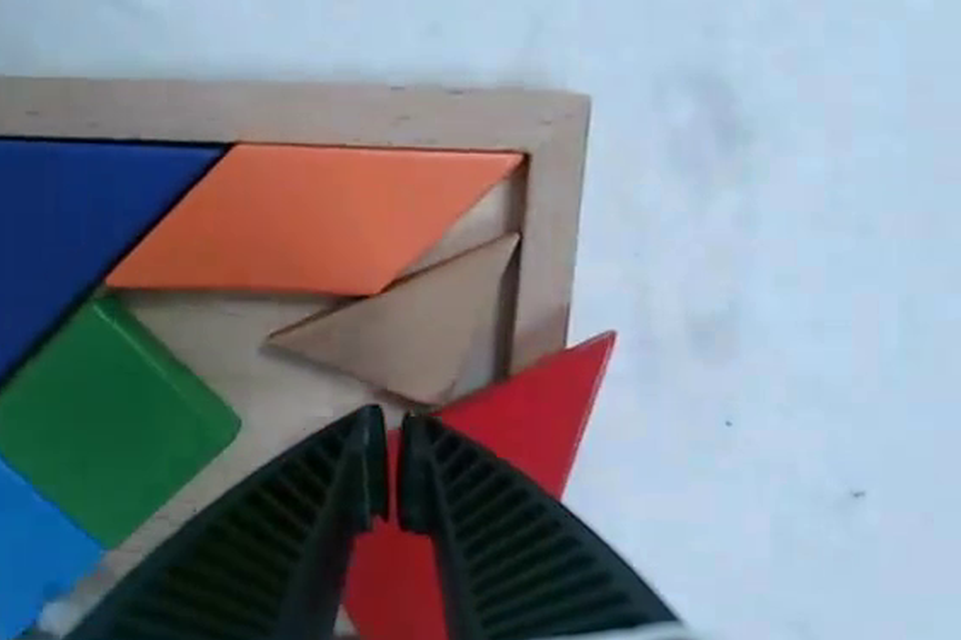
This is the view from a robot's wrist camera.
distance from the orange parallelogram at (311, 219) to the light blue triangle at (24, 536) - 9.0 cm
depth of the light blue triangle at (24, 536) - 15.9 cm
